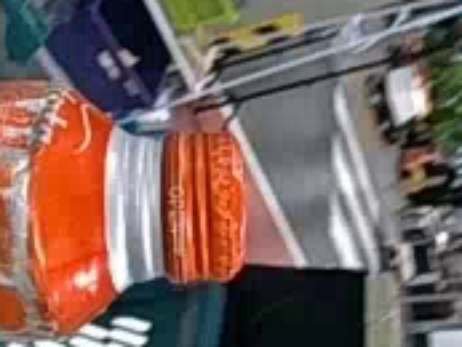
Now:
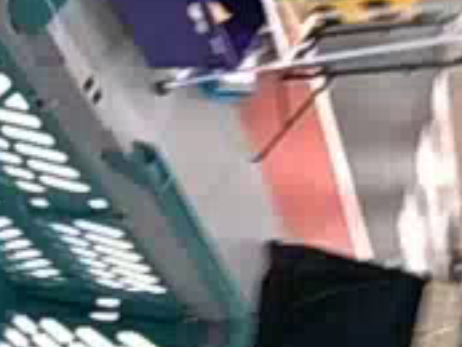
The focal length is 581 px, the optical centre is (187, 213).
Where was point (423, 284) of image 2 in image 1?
[362, 277]
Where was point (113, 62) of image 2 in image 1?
hidden
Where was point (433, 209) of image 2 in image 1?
[357, 212]
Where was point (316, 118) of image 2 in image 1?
[232, 144]
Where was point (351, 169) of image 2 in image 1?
[273, 188]
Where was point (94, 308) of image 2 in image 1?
hidden
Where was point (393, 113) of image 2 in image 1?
[302, 128]
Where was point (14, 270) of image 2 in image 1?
hidden
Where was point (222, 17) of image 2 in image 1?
[132, 61]
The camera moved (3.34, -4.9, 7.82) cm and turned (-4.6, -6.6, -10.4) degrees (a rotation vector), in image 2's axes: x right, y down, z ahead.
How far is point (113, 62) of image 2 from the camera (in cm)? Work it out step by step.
Match in image 1: hidden, so can't triangulate
Estimated depth ≈ 209.8 cm
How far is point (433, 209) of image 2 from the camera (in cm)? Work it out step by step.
Match in image 1: (357, 212)
Lens distortion: small
Corrected for the turn = (357, 212) rotated by (4.6, 6.6, 10.4) degrees = (434, 203)
Disparity in y = 203 - 209 = -6 px, too small to triangulate
Estimated depth ≈ 602.2 cm
